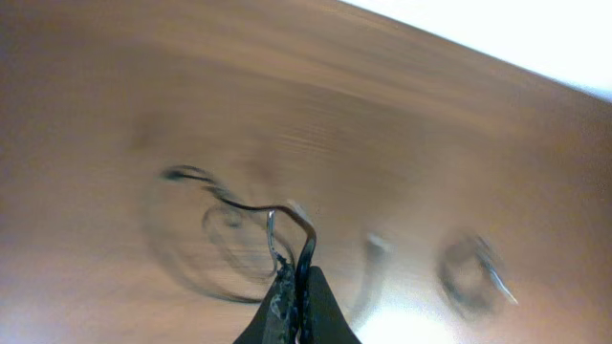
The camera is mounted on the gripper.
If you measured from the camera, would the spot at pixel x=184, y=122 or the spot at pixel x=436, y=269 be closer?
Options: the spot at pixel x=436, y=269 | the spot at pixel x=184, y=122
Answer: the spot at pixel x=184, y=122
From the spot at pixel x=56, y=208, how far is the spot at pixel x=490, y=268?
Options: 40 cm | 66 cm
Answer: 66 cm
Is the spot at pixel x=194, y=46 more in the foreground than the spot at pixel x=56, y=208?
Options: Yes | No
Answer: No
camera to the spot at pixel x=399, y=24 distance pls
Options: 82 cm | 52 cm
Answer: 52 cm
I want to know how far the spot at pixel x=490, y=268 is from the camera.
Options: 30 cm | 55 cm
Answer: 55 cm
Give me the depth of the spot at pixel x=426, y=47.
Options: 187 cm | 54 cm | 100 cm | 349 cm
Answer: 54 cm
